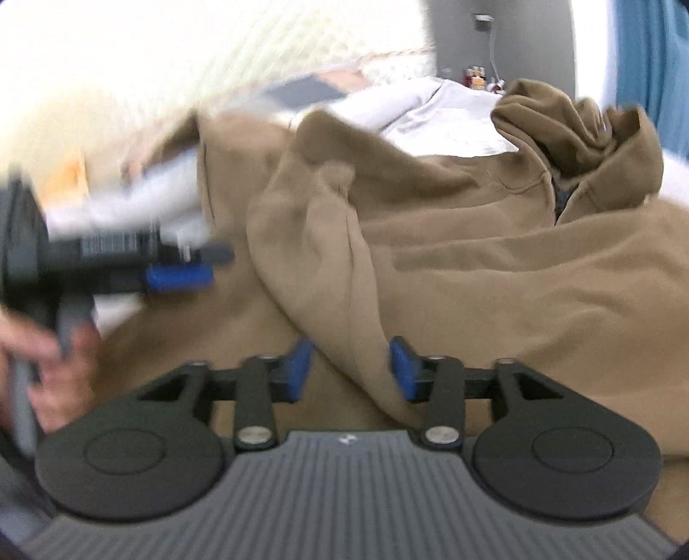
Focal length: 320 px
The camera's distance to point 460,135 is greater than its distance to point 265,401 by 52cm.
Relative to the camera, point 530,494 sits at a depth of 4cm.
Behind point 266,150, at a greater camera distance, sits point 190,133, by 11cm.
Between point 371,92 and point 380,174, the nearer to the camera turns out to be point 380,174.
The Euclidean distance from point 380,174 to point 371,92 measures 38cm.
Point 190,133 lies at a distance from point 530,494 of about 64cm.
